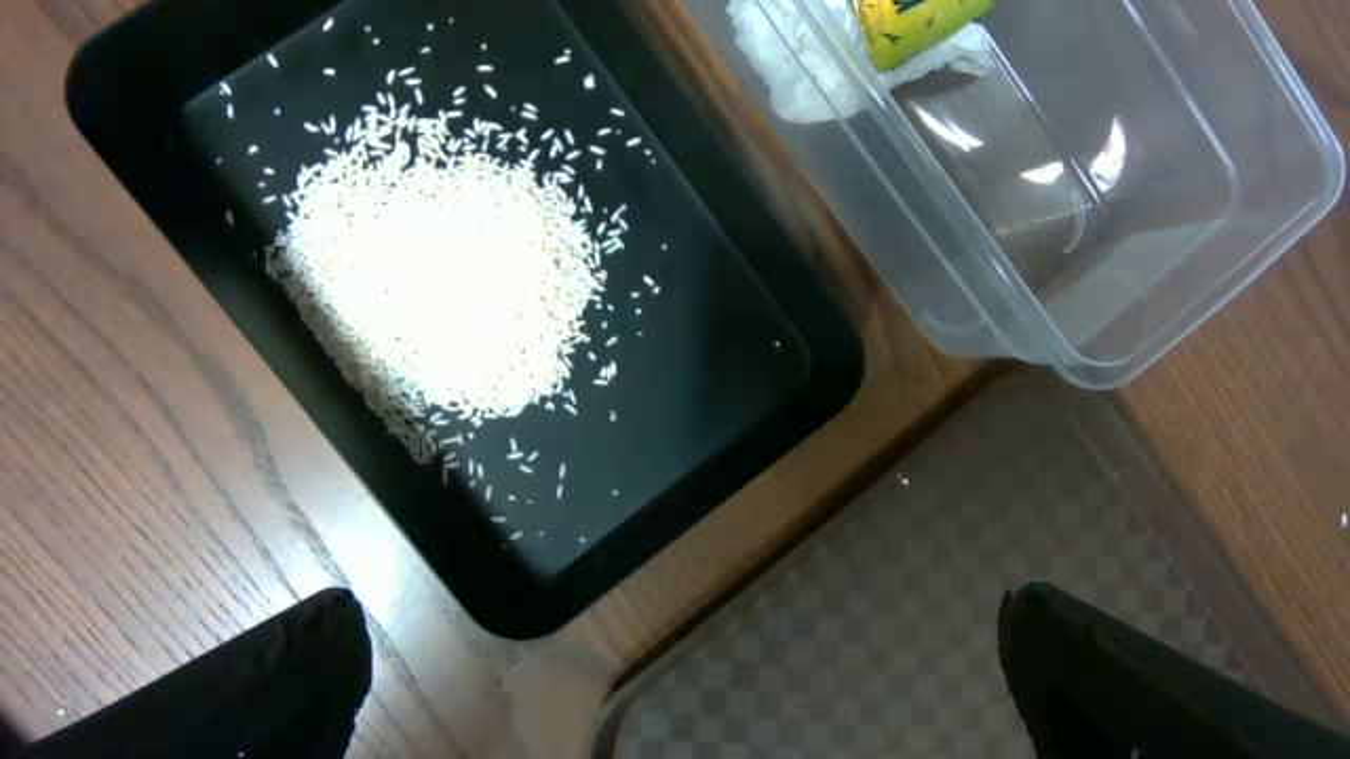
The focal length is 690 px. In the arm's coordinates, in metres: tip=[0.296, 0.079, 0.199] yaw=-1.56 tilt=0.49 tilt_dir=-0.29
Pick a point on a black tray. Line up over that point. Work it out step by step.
Black tray: at (743, 361)
Where the gripper would land: (606, 462)
Gap right in the picture ≈ 0.061 m
Gap up in the picture ≈ 0.044 m
Picture right, in the arm's axes = (cos(yaw), sin(yaw)) = (cos(-1.56), sin(-1.56)) = (0.011, -1.000)
Picture up, in the arm's axes = (-sin(yaw), cos(yaw)) = (1.000, 0.011)
Move = gap right × picture right + gap up × picture up = 0.061 × (0.011, -1.000) + 0.044 × (1.000, 0.011) = (0.045, -0.061) m
Goal = tip + move = (0.296, 0.079) + (0.045, -0.061) = (0.341, 0.018) m
Length of the move = √(0.045² + (-0.061)²) = 0.076 m
Lined up before moving (within 0.02 m)? 0.076 ≥ 0.02, so no
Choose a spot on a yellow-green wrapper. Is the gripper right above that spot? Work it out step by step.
Yellow-green wrapper: at (908, 30)
Where the gripper would land: (606, 462)
Gap right in the picture ≈ 0.117 m
Gap up in the picture ≈ 0.177 m
Picture right, in the arm's axes = (cos(yaw), sin(yaw)) = (cos(-1.56), sin(-1.56)) = (0.011, -1.000)
Picture up, in the arm's axes = (-sin(yaw), cos(yaw)) = (1.000, 0.011)
Move = gap right × picture right + gap up × picture up = 0.117 × (0.011, -1.000) + 0.177 × (1.000, 0.011) = (0.178, -0.115) m
Goal = tip + move = (0.296, 0.079) + (0.178, -0.115) = (0.474, -0.036) m
Length of the move = √(0.178² + (-0.115)²) = 0.212 m
Lined up (within 0.02 m)? 0.212 ≥ 0.02, so no
